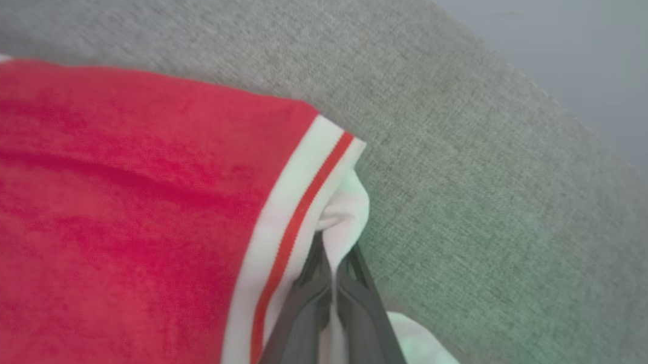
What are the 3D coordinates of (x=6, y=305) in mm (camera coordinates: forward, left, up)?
(89, 99, -38)

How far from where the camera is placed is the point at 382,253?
10.6cm

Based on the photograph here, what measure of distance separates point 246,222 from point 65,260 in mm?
58

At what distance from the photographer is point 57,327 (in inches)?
3.52

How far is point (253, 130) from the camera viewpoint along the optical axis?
4.03 inches

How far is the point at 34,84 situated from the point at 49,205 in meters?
0.040

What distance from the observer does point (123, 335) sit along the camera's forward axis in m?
0.090

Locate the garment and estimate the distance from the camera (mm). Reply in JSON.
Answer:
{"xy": [94, 201], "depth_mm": 96}

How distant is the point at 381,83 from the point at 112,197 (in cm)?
10.2

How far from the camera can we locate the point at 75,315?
0.090 meters

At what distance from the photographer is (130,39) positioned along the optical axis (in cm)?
10.4

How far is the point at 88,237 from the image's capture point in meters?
0.094

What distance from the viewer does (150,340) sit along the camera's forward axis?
3.54 inches

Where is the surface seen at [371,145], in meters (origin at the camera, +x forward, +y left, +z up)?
(0.111, -0.018, 0.013)
